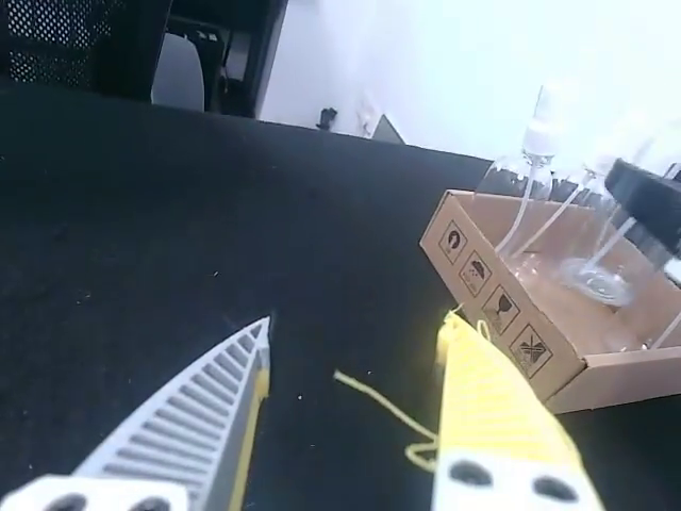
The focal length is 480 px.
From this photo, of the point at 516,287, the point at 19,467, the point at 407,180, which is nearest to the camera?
the point at 19,467

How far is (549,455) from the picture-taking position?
0.266 feet

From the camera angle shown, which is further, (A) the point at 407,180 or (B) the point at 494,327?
(A) the point at 407,180

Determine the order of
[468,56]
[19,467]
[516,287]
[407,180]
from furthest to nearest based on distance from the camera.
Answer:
[468,56] → [407,180] → [516,287] → [19,467]

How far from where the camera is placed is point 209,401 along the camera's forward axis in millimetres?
93

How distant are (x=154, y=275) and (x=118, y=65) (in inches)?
17.05

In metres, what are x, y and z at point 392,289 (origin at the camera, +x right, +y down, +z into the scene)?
(0.037, 0.023, 0.337)

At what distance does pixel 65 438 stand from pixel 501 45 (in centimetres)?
110.3

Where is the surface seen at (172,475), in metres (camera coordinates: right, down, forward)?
(-0.026, 0.035, 0.077)

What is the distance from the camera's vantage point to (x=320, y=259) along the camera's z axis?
0.338m

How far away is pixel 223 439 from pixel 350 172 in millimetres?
379

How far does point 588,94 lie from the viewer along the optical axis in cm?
83.8

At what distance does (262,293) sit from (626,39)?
79.0 centimetres

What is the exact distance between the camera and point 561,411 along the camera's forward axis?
29.1 centimetres

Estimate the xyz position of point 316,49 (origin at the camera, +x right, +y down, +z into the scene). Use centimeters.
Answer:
(-8.3, -75.9, 177.4)

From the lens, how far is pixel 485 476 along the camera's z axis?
0.249ft

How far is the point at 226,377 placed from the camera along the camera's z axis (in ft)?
0.329

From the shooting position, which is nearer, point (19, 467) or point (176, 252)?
point (19, 467)

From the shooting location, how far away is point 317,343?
280 millimetres

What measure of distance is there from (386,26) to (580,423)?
4.860ft

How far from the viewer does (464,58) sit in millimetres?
1171

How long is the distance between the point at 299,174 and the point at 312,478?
0.263m

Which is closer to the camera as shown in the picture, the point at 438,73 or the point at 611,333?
the point at 611,333
